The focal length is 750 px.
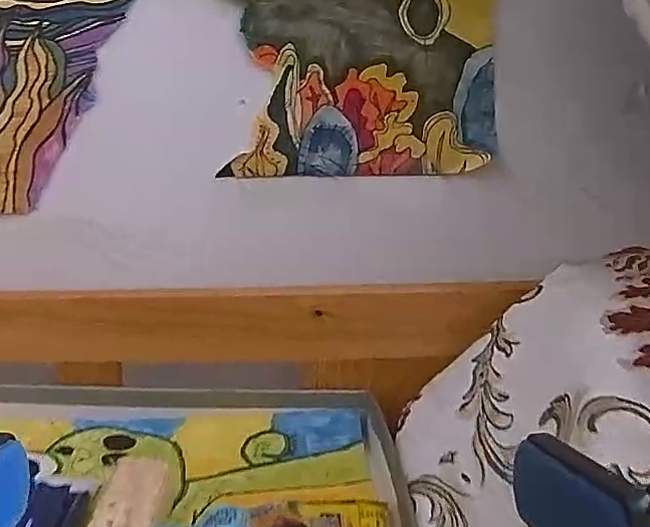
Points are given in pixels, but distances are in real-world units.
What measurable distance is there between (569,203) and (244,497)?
387mm

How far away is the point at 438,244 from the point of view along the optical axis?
0.646 m

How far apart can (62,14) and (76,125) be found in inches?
4.10

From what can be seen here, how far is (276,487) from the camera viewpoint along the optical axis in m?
0.487

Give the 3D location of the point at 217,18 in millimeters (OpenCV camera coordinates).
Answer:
(-91, -213, 623)

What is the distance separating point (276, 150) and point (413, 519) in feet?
1.169

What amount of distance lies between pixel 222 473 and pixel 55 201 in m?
0.285

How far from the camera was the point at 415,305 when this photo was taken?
0.574 m

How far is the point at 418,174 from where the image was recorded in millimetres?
642

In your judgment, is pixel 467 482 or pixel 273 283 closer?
pixel 467 482

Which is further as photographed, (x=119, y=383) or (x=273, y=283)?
(x=273, y=283)

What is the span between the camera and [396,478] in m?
0.438

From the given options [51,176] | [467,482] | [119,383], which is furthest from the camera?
[51,176]

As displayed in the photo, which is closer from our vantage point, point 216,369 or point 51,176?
point 216,369

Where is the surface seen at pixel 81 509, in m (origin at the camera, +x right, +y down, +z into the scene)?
(-0.142, 0.146, 0.410)

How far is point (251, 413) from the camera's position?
56.7 cm

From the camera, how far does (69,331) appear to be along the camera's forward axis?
561mm

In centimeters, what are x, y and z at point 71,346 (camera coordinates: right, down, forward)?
(-19.7, 6.6, 56.2)

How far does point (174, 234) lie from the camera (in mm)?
631

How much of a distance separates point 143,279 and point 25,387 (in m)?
0.139

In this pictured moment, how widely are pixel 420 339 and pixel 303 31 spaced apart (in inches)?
11.02

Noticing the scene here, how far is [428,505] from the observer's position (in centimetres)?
39.7

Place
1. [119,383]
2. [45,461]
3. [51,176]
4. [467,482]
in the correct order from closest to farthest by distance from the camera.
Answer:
[467,482] → [45,461] → [119,383] → [51,176]
